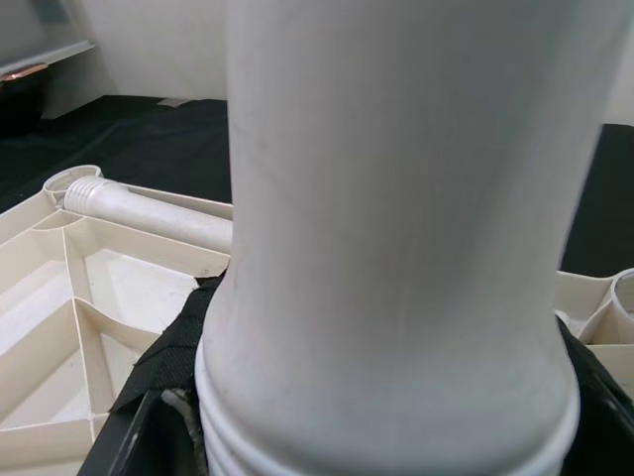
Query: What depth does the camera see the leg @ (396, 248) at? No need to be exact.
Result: around 0.06 meters
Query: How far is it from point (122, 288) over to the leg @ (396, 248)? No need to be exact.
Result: around 0.29 meters
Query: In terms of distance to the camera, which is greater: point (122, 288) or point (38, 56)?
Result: point (38, 56)
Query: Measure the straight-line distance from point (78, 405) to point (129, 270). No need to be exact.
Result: around 0.11 meters
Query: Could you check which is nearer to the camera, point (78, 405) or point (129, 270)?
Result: point (78, 405)
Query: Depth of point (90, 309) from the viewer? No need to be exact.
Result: around 0.26 meters
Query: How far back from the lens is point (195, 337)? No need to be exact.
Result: around 0.07 meters
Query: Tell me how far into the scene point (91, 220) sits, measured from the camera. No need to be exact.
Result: around 0.35 meters
